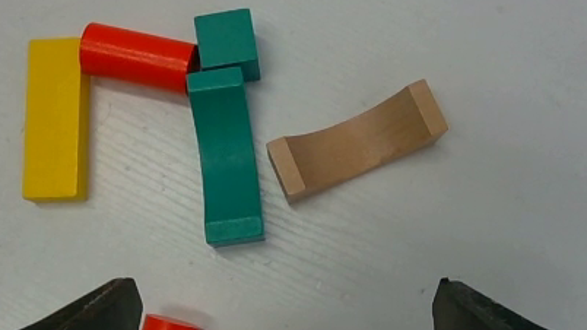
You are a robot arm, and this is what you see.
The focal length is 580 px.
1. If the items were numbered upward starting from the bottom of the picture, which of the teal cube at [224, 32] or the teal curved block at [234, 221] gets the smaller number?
The teal curved block.
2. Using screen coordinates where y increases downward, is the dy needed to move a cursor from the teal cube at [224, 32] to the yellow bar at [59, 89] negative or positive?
Positive.
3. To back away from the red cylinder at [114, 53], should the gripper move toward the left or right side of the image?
Right.
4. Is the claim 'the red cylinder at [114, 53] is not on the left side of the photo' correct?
No.
